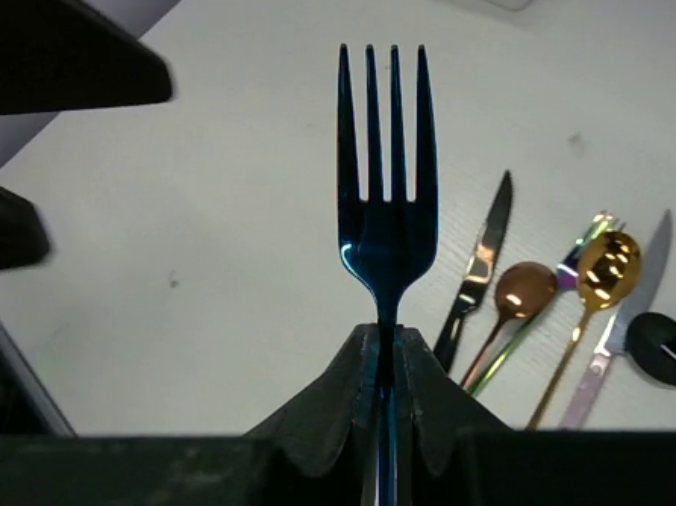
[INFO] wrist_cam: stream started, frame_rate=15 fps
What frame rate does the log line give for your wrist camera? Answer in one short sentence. The log gives a frame rate of 15 fps.
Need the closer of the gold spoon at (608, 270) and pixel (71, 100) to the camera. pixel (71, 100)
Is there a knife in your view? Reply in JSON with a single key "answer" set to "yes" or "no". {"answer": "yes"}
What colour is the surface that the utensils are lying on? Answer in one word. White
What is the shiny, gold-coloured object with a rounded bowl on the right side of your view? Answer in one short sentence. It is a spoon.
